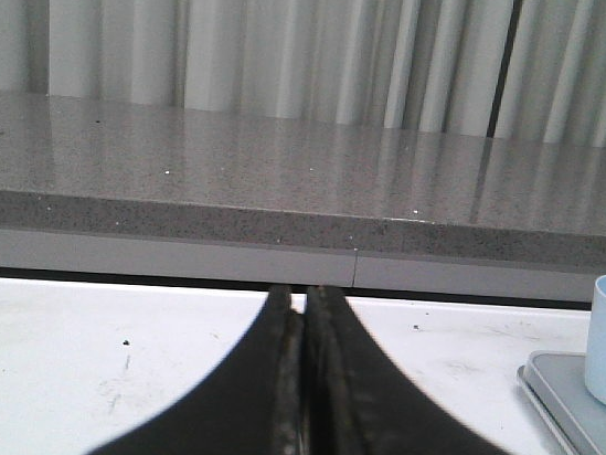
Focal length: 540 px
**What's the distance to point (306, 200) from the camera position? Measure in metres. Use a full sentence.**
The camera is separated from point (306, 200) by 0.619m.

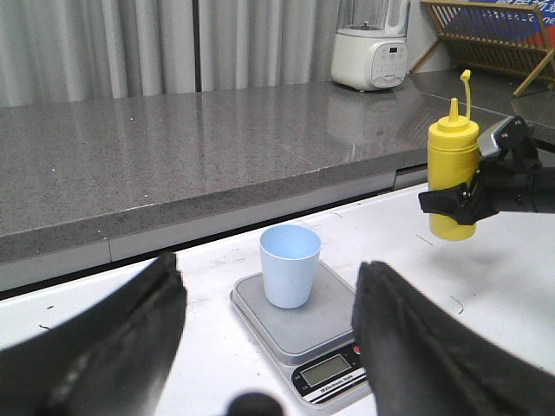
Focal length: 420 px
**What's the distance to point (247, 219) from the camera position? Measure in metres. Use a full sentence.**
The camera is separated from point (247, 219) by 0.751m.

